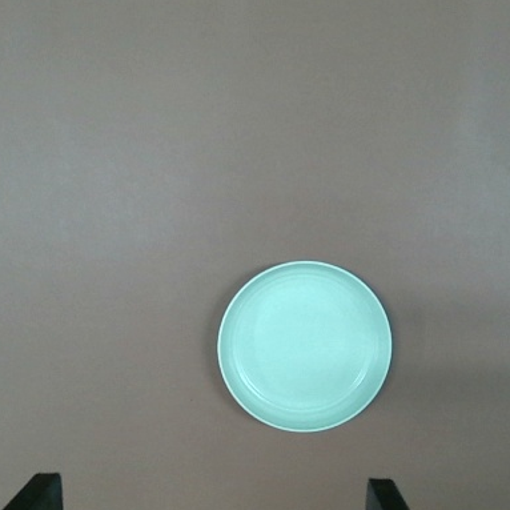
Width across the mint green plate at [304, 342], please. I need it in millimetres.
197
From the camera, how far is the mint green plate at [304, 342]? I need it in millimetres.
612
